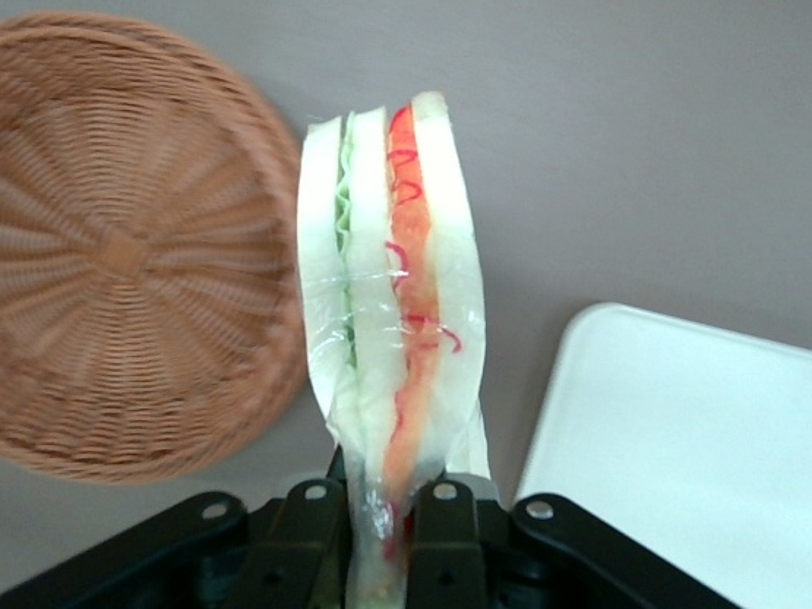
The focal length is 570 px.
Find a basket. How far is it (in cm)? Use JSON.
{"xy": [135, 316], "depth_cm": 39.5}
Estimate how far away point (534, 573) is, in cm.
10.5
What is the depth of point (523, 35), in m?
0.384
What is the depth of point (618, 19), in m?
0.384
